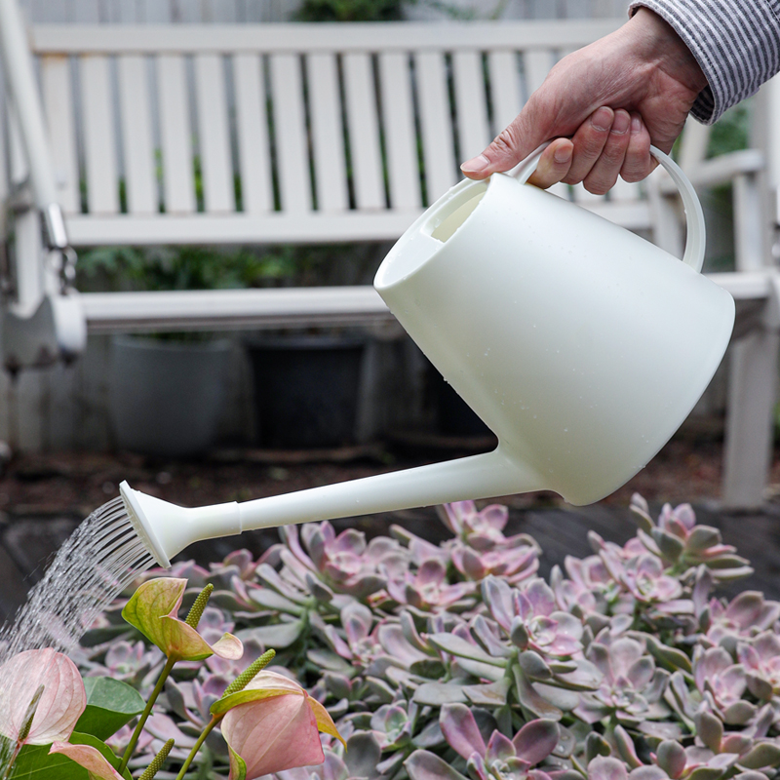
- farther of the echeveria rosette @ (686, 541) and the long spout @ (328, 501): the echeveria rosette
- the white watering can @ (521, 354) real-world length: 396 mm
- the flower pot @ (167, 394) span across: 223 mm
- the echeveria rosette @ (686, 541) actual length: 99 mm
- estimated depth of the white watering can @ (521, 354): 832 mm
